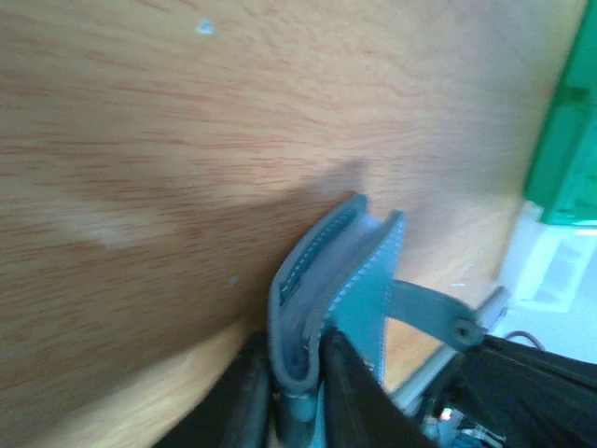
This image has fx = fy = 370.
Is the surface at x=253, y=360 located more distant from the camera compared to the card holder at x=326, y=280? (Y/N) N
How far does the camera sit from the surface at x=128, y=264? 74mm
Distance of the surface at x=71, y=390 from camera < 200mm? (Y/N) Y
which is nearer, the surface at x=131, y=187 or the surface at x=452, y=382 The surface at x=131, y=187
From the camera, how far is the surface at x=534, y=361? 128mm
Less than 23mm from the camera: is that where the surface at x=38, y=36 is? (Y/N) N
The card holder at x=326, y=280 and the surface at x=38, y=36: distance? 85mm
